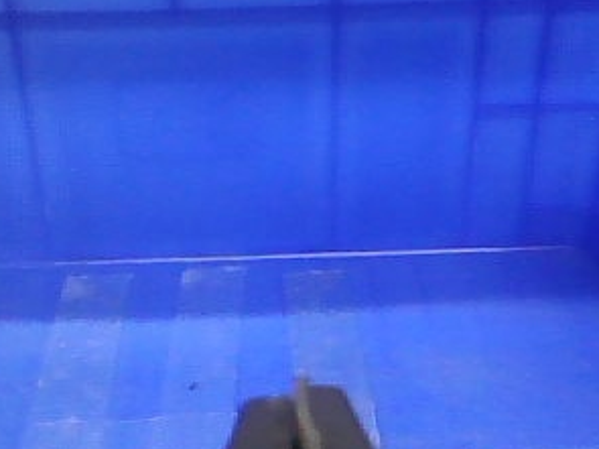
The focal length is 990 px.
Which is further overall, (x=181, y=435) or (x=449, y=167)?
(x=449, y=167)

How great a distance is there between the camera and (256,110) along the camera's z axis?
0.433m

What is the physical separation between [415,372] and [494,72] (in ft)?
0.437

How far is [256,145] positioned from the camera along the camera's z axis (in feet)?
1.448

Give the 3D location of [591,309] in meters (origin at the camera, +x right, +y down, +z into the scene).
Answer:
(0.127, 0.037, 0.436)

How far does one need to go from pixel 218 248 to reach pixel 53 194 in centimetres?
8.0

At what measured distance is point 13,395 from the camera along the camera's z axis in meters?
0.398

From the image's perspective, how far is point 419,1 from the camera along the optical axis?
411 mm

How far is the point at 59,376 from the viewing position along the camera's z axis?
40.6 cm

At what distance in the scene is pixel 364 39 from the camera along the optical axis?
1.373ft

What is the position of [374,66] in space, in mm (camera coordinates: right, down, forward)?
(32, -68, 425)

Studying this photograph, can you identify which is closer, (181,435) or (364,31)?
(181,435)

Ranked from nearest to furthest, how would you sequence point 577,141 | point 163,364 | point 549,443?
1. point 549,443
2. point 163,364
3. point 577,141

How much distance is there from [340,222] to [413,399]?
0.103 metres

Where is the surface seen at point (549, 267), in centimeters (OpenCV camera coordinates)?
(11.5, 2.0, 46.2)

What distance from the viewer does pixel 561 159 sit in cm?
45.2

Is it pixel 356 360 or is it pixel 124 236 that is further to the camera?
pixel 124 236

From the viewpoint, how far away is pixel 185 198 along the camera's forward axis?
454mm

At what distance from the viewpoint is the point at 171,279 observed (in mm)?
459

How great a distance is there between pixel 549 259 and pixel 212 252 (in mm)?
158

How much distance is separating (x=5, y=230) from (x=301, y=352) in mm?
152

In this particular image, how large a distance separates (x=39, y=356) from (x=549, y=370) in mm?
210

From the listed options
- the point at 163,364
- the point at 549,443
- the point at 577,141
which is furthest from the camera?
the point at 577,141
